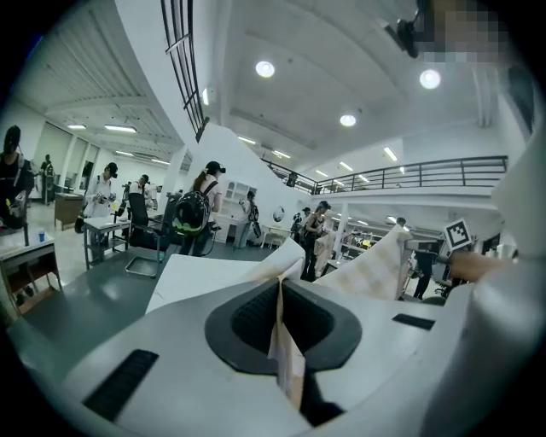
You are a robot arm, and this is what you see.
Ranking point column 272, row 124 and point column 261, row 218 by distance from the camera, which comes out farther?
It's point column 272, row 124.
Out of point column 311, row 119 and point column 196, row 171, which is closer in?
Point column 196, row 171, I think.
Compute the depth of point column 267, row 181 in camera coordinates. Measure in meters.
4.41 m from the camera.
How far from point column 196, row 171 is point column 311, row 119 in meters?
About 5.40 m.
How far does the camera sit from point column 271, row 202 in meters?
About 4.53 m.
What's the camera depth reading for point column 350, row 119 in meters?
It's 3.31 m away.
